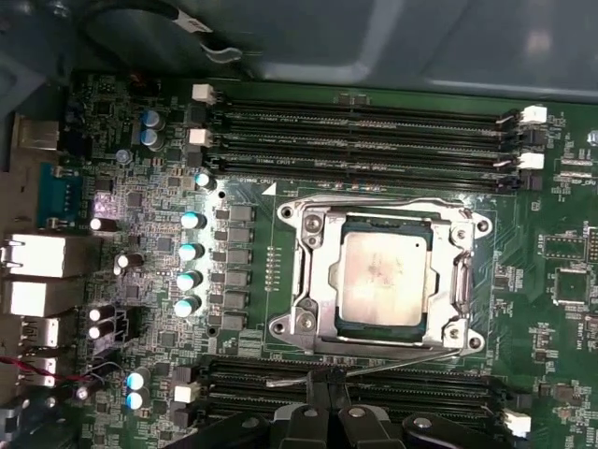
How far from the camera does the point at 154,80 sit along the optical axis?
18.1 centimetres

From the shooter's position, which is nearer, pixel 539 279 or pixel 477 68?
pixel 477 68

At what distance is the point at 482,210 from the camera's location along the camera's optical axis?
0.177 m

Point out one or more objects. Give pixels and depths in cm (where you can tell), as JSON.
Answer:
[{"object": "cpu cover", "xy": [313, 280], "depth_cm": 17.3}, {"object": "thin wire locking lever", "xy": [383, 367]}]

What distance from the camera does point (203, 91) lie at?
16.2cm

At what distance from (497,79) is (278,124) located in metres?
0.101

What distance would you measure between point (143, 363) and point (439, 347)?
0.469 ft

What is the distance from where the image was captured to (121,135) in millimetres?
182

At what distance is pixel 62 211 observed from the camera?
174 millimetres

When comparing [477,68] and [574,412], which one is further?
[574,412]

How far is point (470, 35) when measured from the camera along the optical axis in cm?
13.1

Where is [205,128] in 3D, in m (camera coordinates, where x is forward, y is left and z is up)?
(0.170, 0.042, 0.046)

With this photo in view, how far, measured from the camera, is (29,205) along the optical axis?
0.536 feet

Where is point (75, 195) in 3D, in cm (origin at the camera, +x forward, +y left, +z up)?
(17.9, 10.8, 1.7)

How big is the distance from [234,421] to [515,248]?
15.0cm

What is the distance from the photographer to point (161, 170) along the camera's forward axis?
18.1 centimetres

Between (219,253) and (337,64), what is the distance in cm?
10.3
